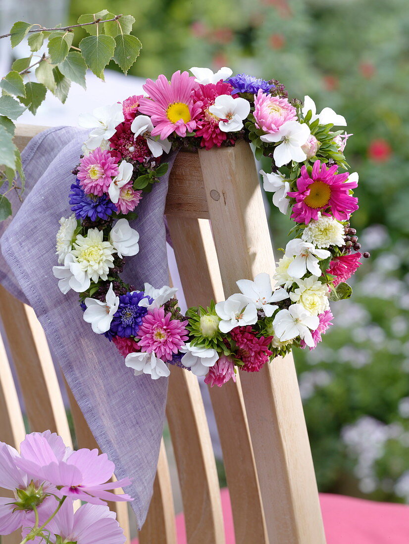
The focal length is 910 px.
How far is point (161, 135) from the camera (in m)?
0.83
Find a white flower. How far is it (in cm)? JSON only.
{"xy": [93, 254], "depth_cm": 87.4}
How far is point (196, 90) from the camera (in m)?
0.86
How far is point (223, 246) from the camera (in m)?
0.85
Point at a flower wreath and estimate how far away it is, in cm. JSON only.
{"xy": [290, 185], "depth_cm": 84.2}
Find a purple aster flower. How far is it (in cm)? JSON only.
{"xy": [248, 83], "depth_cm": 85.0}
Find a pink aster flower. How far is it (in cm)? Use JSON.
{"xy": [208, 117], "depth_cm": 82.8}
